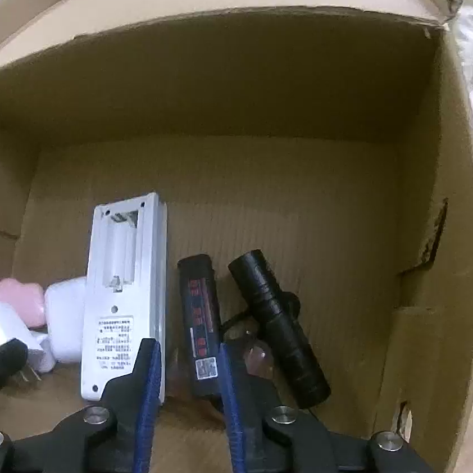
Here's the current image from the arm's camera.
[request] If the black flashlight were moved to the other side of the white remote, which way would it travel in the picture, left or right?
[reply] Left.
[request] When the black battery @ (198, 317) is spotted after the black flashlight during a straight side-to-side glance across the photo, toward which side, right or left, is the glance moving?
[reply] Left.
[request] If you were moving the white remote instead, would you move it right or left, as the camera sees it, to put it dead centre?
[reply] Right.
